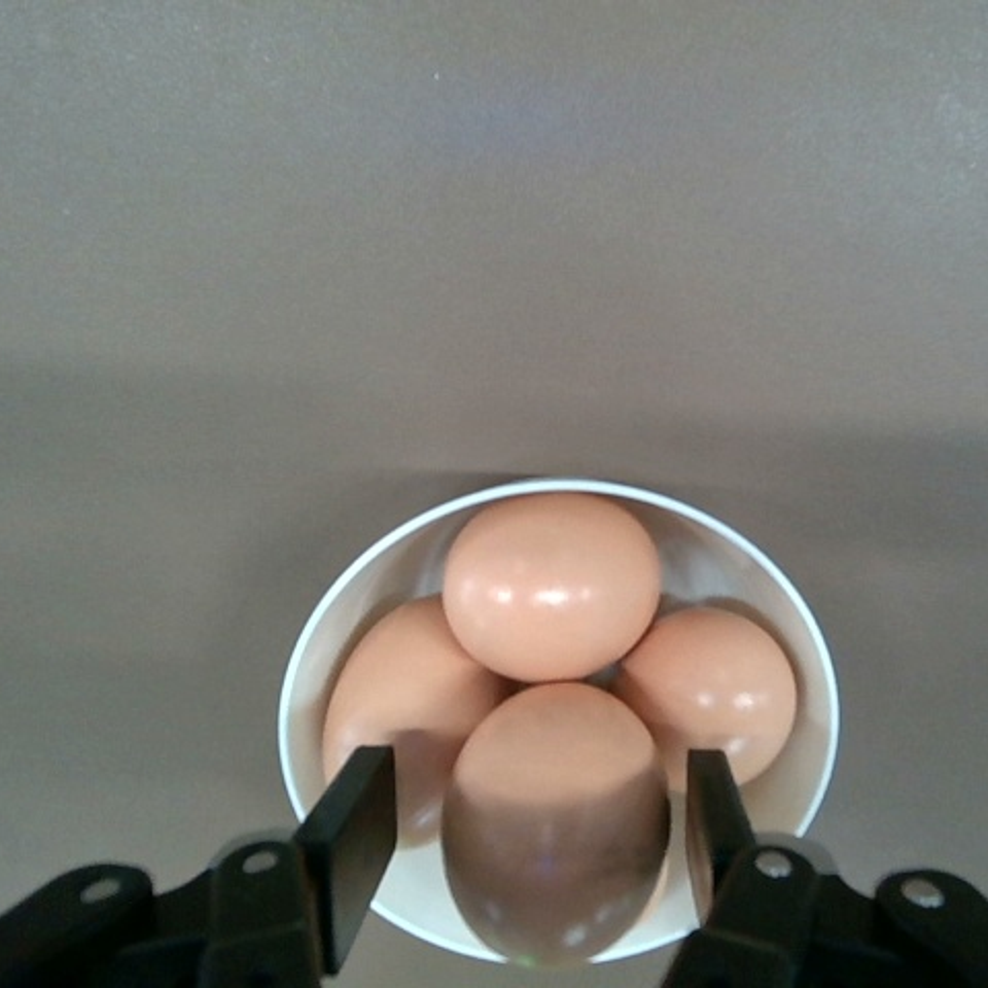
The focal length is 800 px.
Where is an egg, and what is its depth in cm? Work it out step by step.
Location: (558, 812)
Edge pixels: (443, 824), (667, 824)
Size in the image = 667 - 443 = 224 px
True size ~ 4.0 cm
Depth = focal length * true size / size in the image = 800 * 4.0 / 224 = 14.3 cm
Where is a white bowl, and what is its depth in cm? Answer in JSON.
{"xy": [709, 560], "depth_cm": 18.2}
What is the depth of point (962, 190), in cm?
18.3
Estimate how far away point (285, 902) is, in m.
0.10
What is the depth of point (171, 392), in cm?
18.6
